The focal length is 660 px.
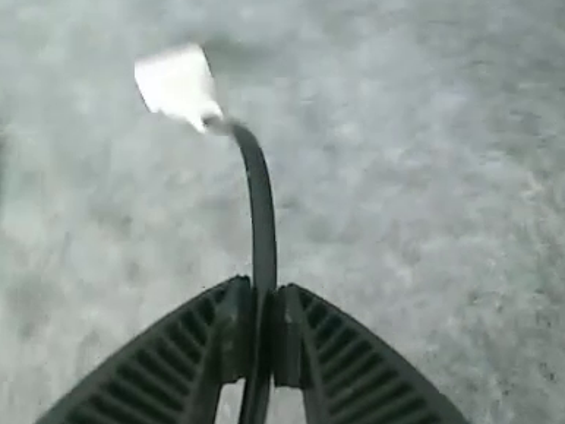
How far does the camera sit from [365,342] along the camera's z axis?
10.9 cm

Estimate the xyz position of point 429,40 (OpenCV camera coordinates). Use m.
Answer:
(0.054, -0.063, 0.242)

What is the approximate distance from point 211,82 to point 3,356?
0.138 m

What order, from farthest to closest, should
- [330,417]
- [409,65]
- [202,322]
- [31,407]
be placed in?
[31,407] > [409,65] > [202,322] > [330,417]

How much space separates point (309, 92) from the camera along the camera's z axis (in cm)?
24.6

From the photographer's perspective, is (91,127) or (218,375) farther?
(91,127)

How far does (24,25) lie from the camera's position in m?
0.240

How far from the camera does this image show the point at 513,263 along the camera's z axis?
0.860 ft

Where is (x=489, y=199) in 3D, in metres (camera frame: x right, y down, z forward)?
(0.080, -0.005, 0.256)

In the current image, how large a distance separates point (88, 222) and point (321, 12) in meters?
0.119

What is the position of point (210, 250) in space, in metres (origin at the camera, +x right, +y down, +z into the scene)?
(-0.028, 0.015, 0.260)

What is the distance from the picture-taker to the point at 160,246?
259 millimetres

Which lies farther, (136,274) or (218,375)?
(136,274)

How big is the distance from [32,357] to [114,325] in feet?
0.117

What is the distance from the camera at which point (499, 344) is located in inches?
10.61

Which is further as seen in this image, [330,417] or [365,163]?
[365,163]

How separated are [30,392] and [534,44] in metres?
0.239

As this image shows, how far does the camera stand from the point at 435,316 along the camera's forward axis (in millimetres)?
267

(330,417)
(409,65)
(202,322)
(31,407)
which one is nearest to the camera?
(330,417)

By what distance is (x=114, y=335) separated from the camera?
0.879 ft

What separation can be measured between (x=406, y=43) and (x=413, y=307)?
0.103 m

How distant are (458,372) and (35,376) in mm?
170

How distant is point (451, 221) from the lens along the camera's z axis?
25.8 cm
